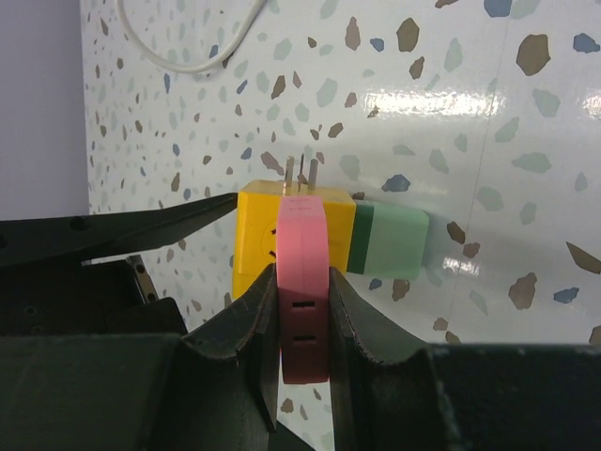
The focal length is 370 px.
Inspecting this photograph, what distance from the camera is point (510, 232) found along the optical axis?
0.639 ft

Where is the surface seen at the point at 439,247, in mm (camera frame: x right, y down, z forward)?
(79, 10, 221)

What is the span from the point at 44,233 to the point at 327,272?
13.7cm

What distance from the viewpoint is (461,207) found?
0.689ft

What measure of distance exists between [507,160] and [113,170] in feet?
1.67

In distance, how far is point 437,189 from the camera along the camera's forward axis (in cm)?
21.8

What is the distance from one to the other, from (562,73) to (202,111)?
0.977ft

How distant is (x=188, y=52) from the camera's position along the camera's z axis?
1.205 ft

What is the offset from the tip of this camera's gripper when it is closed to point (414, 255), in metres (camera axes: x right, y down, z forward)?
(0.064, -0.004, 0.068)

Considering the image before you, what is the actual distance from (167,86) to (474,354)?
43.4cm

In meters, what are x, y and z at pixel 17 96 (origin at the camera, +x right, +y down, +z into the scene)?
(-0.432, -0.200, 0.543)

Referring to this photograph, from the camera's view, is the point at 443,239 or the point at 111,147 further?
the point at 111,147

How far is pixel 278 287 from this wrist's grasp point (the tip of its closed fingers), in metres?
0.03

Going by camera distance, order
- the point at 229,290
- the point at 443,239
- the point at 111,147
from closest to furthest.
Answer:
the point at 443,239
the point at 229,290
the point at 111,147

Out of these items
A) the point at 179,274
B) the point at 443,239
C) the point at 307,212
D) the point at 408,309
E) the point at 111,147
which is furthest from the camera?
the point at 111,147

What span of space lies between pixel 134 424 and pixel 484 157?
0.21 m

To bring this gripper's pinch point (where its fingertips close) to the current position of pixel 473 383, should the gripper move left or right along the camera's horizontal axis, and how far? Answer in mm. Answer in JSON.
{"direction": "right", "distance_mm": 18}

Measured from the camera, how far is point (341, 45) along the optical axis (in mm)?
249

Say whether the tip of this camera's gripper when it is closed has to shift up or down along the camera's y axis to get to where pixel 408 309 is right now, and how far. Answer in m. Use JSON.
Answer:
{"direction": "down", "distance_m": 0.033}

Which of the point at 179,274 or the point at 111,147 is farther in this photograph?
the point at 111,147

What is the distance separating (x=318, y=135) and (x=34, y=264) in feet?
0.62

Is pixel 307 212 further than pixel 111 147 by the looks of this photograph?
No

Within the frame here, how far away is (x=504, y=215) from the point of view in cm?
19.5

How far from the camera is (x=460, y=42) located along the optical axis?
0.654 feet

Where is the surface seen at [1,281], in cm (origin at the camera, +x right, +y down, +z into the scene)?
(-13.5, 2.2, 16.1)

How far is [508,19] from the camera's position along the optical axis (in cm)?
18.3

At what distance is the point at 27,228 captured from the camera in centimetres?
16.5
